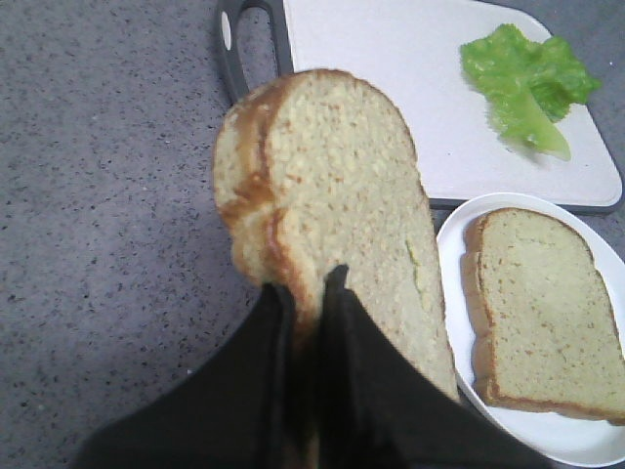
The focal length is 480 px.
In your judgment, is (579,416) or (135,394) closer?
(135,394)

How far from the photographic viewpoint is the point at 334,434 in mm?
90

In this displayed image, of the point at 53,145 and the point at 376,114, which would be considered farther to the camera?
the point at 53,145

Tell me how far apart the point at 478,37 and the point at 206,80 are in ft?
0.94

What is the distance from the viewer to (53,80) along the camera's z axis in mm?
306

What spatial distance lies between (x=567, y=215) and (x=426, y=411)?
0.36m

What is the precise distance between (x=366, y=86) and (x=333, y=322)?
0.287 ft

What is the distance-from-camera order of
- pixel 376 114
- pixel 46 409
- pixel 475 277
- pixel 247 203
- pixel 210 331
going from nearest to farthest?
1. pixel 247 203
2. pixel 376 114
3. pixel 46 409
4. pixel 210 331
5. pixel 475 277

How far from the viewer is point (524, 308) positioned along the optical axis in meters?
0.32

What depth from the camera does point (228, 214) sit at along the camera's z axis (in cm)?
12.5

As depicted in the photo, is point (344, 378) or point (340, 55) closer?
point (344, 378)

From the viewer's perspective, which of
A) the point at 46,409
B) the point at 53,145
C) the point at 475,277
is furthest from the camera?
the point at 475,277

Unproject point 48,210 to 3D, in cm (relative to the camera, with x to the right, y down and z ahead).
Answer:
(-14.6, -0.1, 26.6)

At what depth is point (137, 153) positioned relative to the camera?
301 mm

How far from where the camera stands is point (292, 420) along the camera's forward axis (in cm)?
10.9

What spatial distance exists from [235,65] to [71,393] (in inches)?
9.04

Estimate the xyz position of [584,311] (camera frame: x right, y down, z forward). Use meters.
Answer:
(0.187, 0.068, 0.334)

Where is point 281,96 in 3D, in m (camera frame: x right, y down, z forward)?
(-0.008, -0.031, 0.129)

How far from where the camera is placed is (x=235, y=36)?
356 mm

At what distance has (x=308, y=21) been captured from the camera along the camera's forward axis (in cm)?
40.6

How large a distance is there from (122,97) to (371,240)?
0.24m

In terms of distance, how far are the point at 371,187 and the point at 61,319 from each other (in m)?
0.18

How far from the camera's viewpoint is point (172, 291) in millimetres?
268
